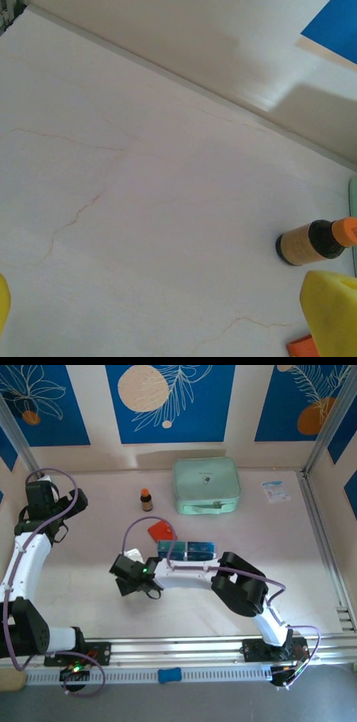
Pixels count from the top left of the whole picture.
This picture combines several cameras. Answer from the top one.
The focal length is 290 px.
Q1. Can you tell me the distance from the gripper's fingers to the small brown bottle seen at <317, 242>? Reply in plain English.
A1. About 291 mm straight-line.

